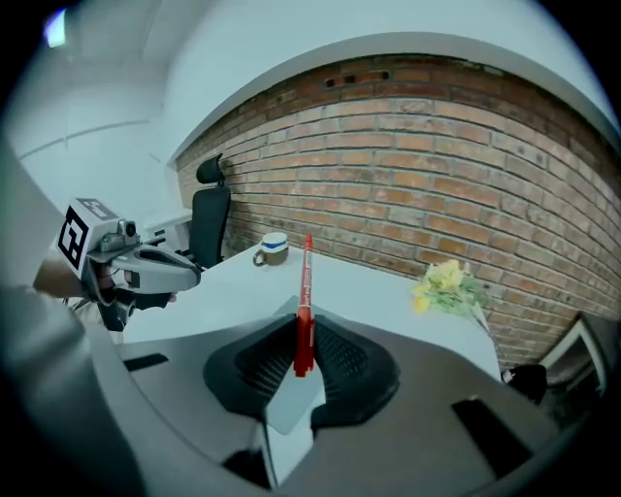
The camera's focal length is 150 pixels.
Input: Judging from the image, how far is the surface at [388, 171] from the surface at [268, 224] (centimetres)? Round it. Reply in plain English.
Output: Looks like 63 cm.
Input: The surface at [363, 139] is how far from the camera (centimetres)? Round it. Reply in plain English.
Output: The camera is 40 cm from the surface at [363, 139].
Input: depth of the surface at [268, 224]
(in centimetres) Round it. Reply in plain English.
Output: Roughly 80 cm.
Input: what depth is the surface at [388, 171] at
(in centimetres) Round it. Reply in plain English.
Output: 40 cm, roughly.
